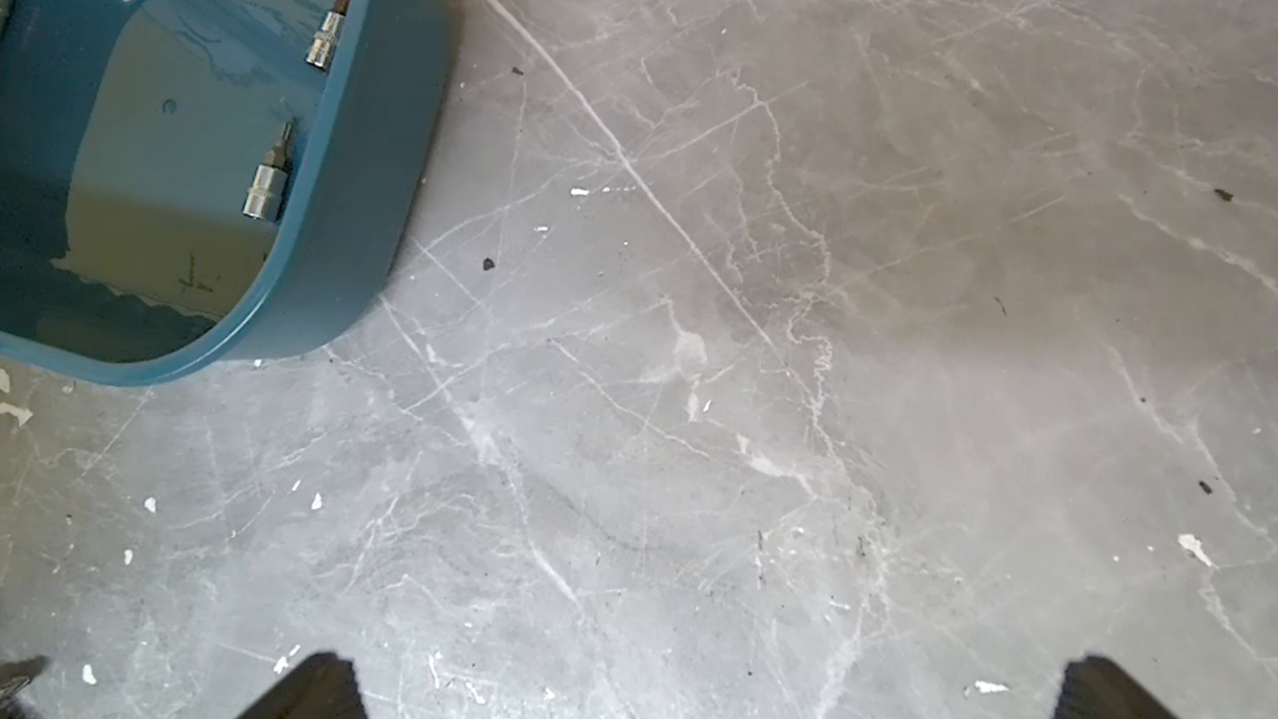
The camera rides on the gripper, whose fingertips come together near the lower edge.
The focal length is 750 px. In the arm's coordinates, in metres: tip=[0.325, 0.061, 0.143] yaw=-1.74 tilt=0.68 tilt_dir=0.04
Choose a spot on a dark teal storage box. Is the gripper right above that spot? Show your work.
Dark teal storage box: at (17, 206)
Spot straight below the gripper: (768, 540)
Gap right in the picture ≈ -0.291 m
Gap up in the picture ≈ 0.108 m
Picture right, in the arm's axes = (cos(yaw), sin(yaw)) = (cos(-1.74), sin(-1.74)) = (-0.168, -0.986)
Picture up, in the arm's axes = (-sin(yaw), cos(yaw)) = (0.986, -0.168)
Move = gap right × picture right + gap up × picture up = -0.291 × (-0.168, -0.986) + 0.108 × (0.986, -0.168) = (0.155, 0.269) m
New position = tip + move = (0.325, 0.061) + (0.155, 0.269) = (0.480, 0.330) m
Distance to move = √(0.155² + 0.269²) = 0.310 m
Lined up (within 0.02 m)? 0.310 ≥ 0.02, so no
